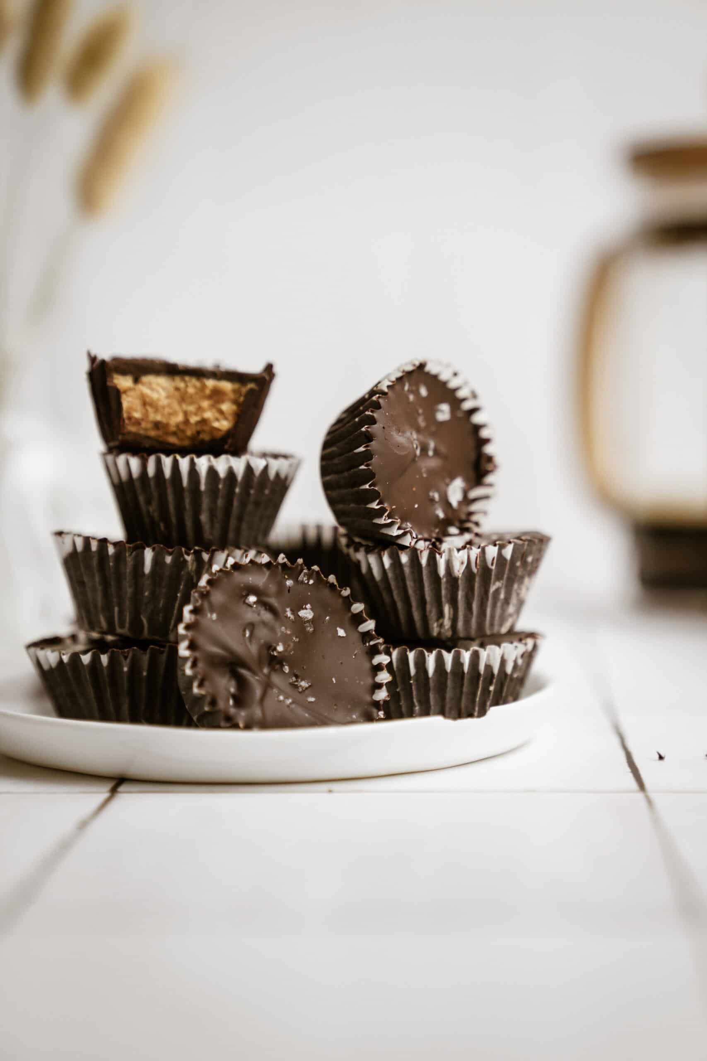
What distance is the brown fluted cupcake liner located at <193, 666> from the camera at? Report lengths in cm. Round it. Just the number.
38

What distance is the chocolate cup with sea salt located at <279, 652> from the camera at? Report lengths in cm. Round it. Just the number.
38

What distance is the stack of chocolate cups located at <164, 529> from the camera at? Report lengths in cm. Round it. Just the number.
43

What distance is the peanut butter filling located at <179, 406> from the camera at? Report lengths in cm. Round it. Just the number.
42

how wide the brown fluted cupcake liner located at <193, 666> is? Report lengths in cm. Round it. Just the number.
5

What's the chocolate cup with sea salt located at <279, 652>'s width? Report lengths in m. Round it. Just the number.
0.05

